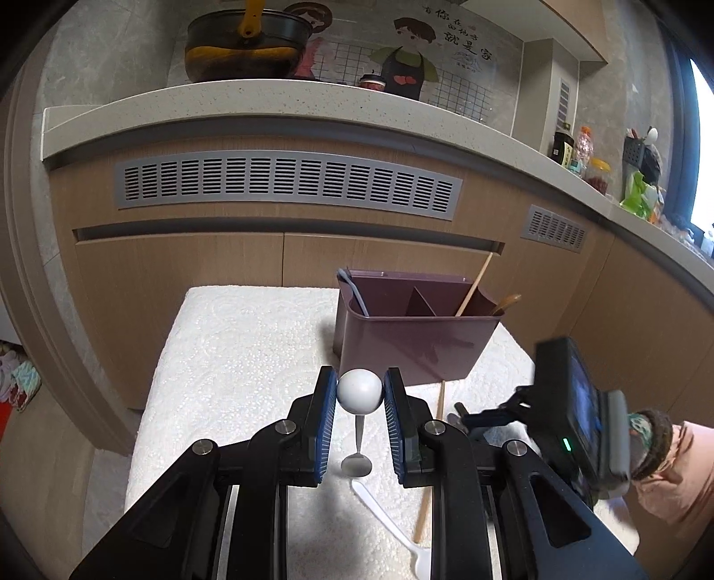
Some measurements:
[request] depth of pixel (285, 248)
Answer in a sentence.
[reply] The depth of pixel (285, 248) is 42.7cm.
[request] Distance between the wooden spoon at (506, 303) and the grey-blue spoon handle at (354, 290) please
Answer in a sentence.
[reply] The wooden spoon at (506, 303) and the grey-blue spoon handle at (354, 290) are 17.1cm apart.
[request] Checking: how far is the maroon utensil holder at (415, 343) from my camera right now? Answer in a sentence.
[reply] The maroon utensil holder at (415, 343) appears at a camera distance of 27.1cm.
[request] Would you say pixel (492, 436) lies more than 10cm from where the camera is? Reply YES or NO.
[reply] YES
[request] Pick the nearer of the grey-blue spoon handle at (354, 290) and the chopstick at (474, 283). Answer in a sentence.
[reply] Between the grey-blue spoon handle at (354, 290) and the chopstick at (474, 283), the one that comes first in depth is the grey-blue spoon handle.
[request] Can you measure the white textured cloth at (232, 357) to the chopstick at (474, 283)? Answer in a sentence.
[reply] The actual distance between the white textured cloth at (232, 357) and the chopstick at (474, 283) is close to 31.7cm.
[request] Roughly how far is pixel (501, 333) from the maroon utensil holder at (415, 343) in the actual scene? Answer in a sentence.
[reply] The distance of pixel (501, 333) from the maroon utensil holder at (415, 343) is about 26.2cm.
